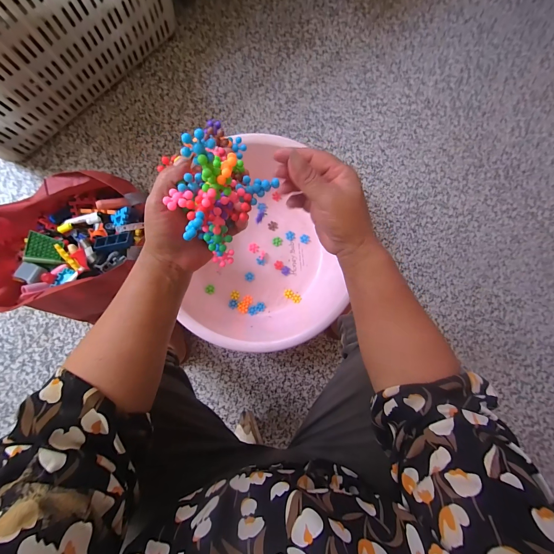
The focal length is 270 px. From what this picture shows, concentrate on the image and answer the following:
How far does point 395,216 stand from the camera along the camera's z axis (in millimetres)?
814

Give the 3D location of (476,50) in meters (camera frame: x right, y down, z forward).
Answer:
(0.673, -0.763, 0.897)

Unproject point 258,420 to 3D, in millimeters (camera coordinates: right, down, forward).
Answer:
(-53, 408, 758)

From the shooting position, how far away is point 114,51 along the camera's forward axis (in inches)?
26.16

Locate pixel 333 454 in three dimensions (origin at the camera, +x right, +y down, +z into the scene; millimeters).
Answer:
(83, 260, 388)

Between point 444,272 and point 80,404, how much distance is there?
36.47 inches

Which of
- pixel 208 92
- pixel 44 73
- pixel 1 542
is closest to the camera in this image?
pixel 1 542

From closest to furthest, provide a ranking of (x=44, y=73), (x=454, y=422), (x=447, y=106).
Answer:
(x=454, y=422)
(x=44, y=73)
(x=447, y=106)

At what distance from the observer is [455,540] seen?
18.1cm

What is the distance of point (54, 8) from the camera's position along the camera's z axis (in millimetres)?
510

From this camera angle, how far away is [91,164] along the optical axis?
0.754 meters

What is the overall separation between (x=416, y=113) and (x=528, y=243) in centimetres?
56.4

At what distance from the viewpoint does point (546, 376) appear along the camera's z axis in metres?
0.841

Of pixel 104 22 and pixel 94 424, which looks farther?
pixel 104 22

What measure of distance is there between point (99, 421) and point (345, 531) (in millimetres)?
231

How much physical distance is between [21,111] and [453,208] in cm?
118.4

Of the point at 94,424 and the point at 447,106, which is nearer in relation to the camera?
the point at 94,424

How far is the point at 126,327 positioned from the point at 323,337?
1.964ft

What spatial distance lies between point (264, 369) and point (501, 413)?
0.750 m

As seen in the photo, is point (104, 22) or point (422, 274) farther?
point (422, 274)

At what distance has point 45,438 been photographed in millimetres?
219

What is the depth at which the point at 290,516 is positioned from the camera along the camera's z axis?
22.9cm

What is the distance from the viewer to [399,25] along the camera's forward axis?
2.811ft
